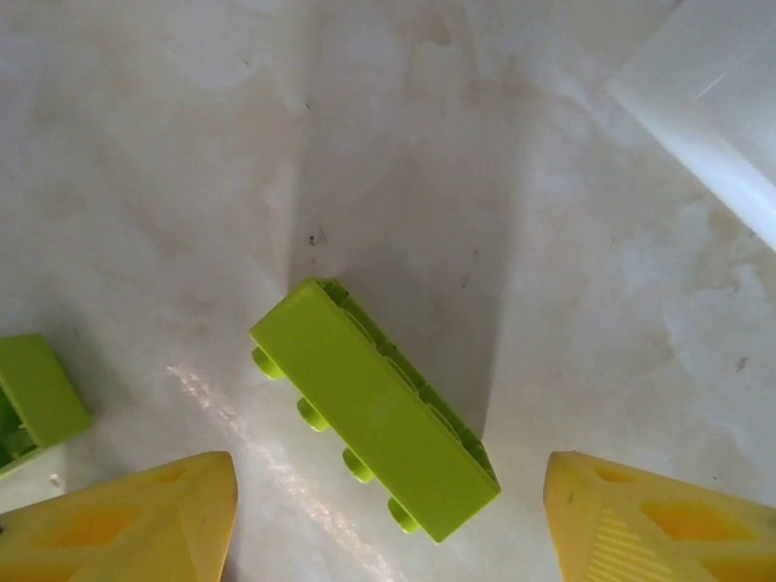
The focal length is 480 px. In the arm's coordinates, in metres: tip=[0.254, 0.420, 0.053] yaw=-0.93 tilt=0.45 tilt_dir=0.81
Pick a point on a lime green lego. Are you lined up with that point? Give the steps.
Lime green lego: pixel (374, 406)
Going straight down, the gripper lands at: (394, 457)
Offset right in the picture ≈ -0.005 m
Offset up in the picture ≈ 0.011 m
Picture right, in the arm's axes = (cos(yaw), sin(yaw)) = (cos(-0.93), sin(-0.93)) = (0.598, -0.802)
Picture up, in the arm's axes = (-sin(yaw), cos(yaw)) = (0.802, 0.598)
Move = offset right × picture right + offset up × picture up = -0.005 × (0.598, -0.802) + 0.011 × (0.802, 0.598) = (0.006, 0.011) m
New position = tip + move = (0.254, 0.420) + (0.006, 0.011) = (0.260, 0.431) m
Distance to move = √(0.006² + 0.011²) = 0.013 m
Lined up (within 0.02 m)? 0.013 < 0.02, so yes
